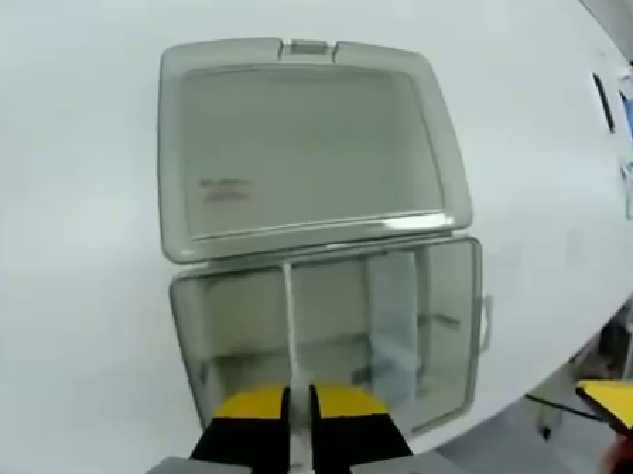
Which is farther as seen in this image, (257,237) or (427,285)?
(427,285)

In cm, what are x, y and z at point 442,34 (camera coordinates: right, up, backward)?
(11.6, 18.3, -20.7)

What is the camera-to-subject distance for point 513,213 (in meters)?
0.225

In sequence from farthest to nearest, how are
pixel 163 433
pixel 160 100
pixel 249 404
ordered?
pixel 163 433 → pixel 160 100 → pixel 249 404

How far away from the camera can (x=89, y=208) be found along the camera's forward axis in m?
0.139

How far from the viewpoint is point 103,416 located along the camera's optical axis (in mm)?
138

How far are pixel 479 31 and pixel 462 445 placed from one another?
418 millimetres

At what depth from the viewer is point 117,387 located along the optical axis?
0.142m

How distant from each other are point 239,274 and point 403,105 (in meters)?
0.147

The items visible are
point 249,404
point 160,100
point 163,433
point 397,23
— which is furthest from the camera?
point 397,23

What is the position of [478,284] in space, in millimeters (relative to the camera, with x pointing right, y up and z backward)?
(95, -26, -157)

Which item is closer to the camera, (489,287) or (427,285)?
(427,285)

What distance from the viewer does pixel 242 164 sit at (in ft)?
0.470

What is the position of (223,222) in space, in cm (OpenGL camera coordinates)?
(-4.3, 0.7, -13.5)

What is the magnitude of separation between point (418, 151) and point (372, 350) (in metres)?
0.130

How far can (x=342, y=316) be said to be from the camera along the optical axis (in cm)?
18.0

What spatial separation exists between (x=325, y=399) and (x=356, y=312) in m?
0.098

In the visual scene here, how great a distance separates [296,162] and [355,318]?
10.0 cm

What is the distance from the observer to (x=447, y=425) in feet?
0.697

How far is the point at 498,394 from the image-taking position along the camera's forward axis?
0.230 meters

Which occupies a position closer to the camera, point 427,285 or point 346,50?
point 346,50

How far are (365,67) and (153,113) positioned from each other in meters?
0.132

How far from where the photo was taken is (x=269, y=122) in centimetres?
15.2
